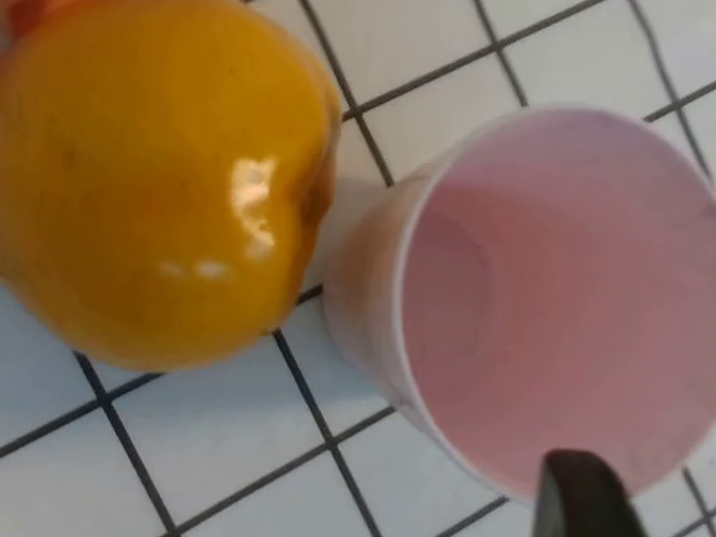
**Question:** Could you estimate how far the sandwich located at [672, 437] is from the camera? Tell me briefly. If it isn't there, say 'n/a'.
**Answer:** n/a

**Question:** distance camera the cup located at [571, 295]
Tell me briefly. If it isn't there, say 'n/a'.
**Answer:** 23.6 centimeters.

